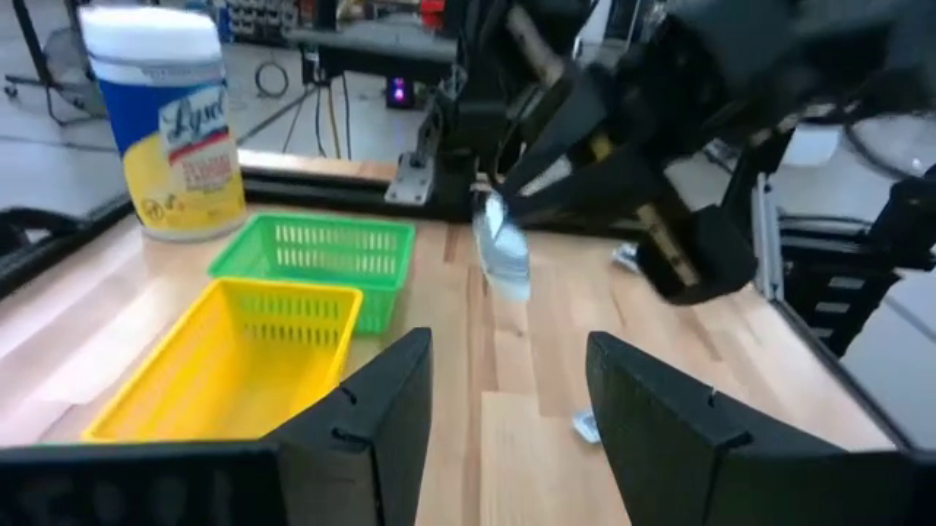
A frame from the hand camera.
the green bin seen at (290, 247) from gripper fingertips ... 0.406 meters.
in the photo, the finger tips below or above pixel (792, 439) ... Above.
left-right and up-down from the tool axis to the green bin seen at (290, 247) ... Left: 0.191 meters; down: 0.085 meters.
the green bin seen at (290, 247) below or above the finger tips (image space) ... Above.
